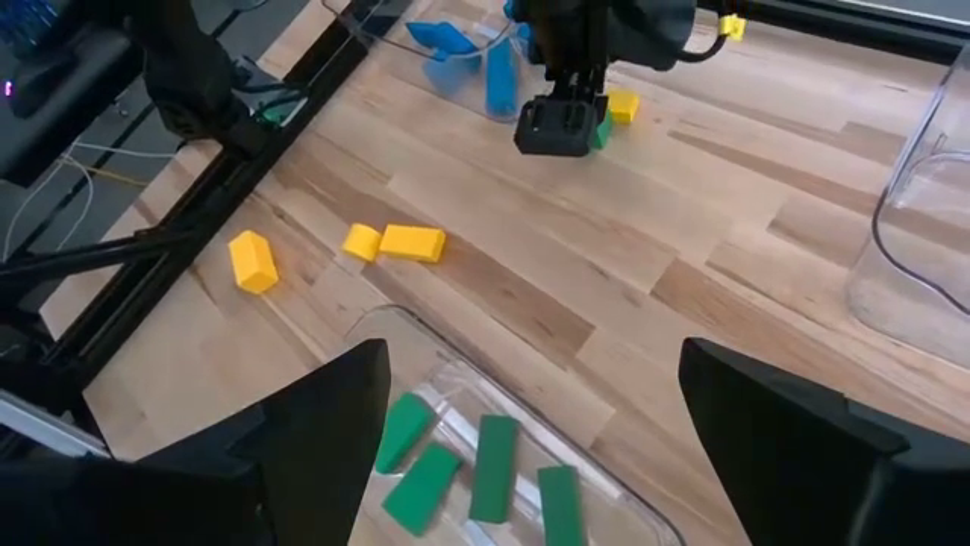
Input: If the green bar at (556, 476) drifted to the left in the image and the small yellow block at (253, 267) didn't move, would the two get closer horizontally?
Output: yes
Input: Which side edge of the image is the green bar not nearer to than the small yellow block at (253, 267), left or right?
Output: left
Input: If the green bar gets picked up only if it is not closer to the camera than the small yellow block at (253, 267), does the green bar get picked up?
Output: no
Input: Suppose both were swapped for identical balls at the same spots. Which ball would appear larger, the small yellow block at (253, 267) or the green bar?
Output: the green bar
